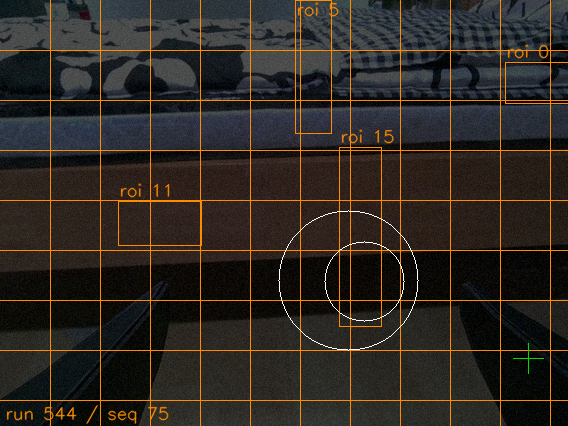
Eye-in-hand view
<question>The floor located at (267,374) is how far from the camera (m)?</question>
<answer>0.669m</answer>
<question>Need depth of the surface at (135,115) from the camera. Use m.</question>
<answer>0.442m</answer>
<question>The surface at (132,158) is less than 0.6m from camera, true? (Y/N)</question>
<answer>Y</answer>
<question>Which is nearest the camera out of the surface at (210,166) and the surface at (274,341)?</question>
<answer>the surface at (210,166)</answer>
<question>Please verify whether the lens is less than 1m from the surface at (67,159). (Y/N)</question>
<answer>Y</answer>
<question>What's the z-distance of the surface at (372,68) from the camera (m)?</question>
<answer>0.495m</answer>
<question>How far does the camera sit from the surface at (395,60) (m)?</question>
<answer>0.493m</answer>
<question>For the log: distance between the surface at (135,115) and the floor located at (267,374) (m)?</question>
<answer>0.508m</answer>
